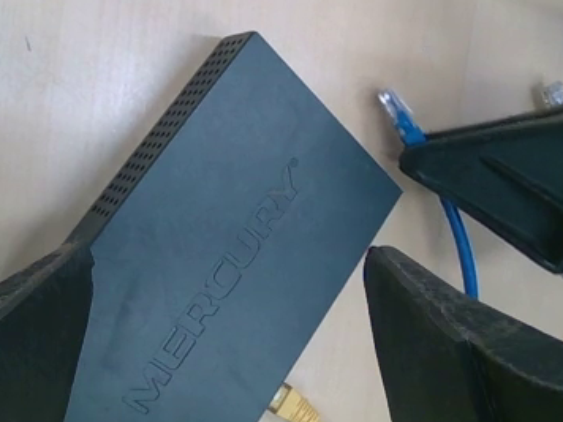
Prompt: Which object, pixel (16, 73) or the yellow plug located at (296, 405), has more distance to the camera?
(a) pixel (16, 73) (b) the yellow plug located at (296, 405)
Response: (b) the yellow plug located at (296, 405)

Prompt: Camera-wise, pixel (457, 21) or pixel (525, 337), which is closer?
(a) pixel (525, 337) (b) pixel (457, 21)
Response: (a) pixel (525, 337)

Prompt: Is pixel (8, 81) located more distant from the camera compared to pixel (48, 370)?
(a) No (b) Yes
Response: (b) Yes

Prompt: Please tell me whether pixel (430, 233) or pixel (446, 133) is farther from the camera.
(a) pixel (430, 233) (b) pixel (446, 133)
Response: (a) pixel (430, 233)

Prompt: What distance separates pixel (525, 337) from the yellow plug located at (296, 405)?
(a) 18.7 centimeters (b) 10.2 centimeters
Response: (a) 18.7 centimeters

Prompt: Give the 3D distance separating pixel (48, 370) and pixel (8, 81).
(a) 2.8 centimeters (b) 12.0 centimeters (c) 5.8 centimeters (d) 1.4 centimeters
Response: (b) 12.0 centimeters

